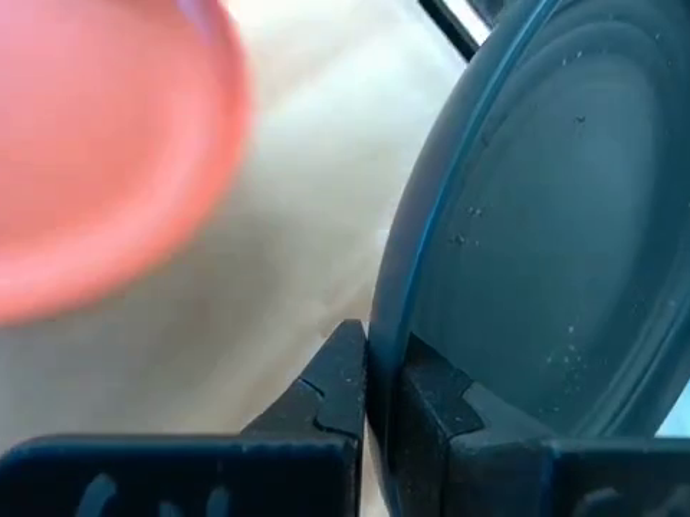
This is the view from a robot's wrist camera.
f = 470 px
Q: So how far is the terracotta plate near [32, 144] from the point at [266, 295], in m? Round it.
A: ~0.11 m
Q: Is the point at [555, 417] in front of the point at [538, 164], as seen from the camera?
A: No
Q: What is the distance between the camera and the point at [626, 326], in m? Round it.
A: ~0.18 m
